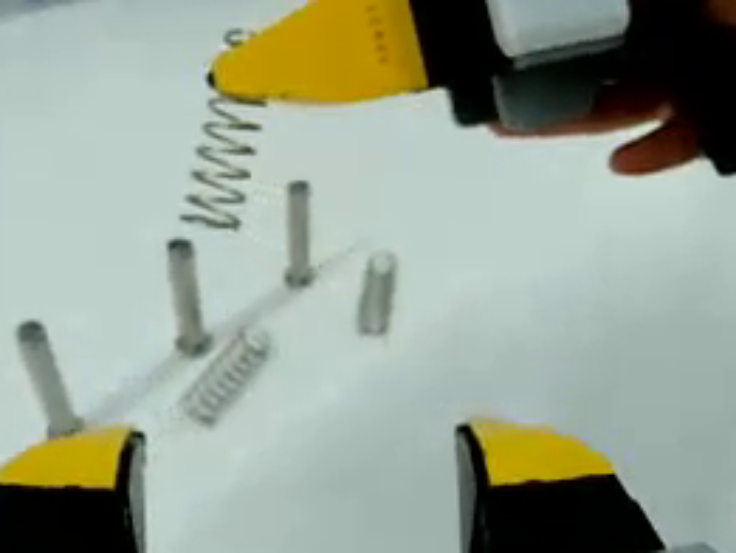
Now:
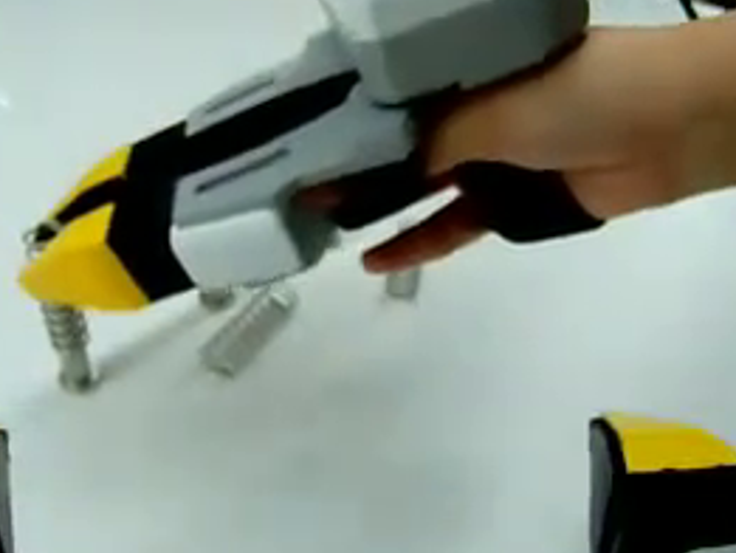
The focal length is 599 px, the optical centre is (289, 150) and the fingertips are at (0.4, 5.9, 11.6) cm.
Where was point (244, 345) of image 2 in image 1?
[223, 392]
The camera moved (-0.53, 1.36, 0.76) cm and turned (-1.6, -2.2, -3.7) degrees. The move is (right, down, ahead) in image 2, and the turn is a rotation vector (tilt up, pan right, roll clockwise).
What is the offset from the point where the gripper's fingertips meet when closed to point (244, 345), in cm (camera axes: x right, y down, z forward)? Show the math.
Match in image 1: (223, 392)
Lens distortion: too large to triangulate
Depth by eye ≈ 23.1 cm
Right of the camera ≈ -1.8 cm
Down from the camera ≈ 7.8 cm
From the fingertips = (right, down, depth) − fingertips = (-1.8, 7.8, 23.1) − (0.4, 5.9, 11.6) = (-2.2, 1.9, 11.5) cm
If I closed now, would that point be between the fingertips? no
